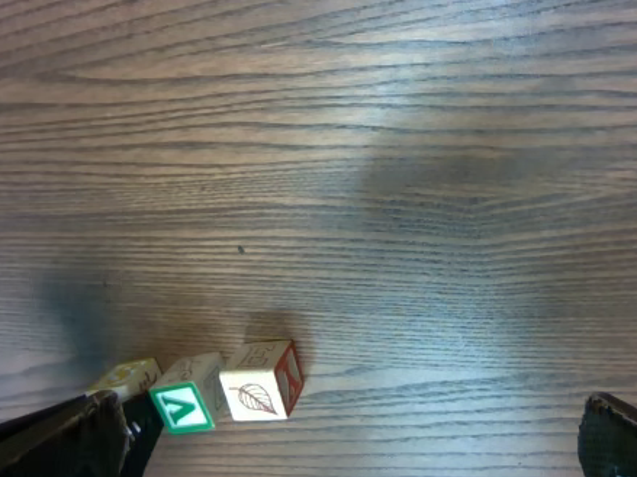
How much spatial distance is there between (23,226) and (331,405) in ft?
0.674

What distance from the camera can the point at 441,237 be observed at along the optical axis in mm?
217

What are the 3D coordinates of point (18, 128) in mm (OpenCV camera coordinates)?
(-160, -59, 262)

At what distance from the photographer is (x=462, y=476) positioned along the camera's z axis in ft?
0.840

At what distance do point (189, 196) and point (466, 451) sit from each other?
202 mm

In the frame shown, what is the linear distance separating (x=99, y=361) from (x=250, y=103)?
192mm

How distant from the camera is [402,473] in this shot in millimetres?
266

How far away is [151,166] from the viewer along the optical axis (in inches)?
9.74

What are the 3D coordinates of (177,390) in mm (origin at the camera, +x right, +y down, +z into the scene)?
(-73, 80, 251)

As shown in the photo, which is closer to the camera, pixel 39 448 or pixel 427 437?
pixel 39 448

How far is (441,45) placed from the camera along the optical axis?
0.192m

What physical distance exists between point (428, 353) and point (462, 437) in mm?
54

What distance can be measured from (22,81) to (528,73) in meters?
0.247

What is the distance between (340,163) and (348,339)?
93 mm

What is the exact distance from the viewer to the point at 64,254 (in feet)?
0.924

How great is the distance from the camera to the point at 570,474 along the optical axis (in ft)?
0.778

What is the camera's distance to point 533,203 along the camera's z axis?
0.659 feet

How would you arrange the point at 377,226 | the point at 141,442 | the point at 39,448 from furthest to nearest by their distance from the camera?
the point at 141,442 > the point at 377,226 > the point at 39,448

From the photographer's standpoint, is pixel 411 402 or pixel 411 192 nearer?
pixel 411 192

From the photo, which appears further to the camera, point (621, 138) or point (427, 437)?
point (427, 437)

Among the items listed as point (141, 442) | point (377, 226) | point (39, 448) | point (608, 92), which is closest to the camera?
point (39, 448)

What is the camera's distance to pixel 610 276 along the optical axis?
201 mm

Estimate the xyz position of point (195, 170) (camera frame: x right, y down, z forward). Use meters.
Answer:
(-0.061, -0.034, 0.241)
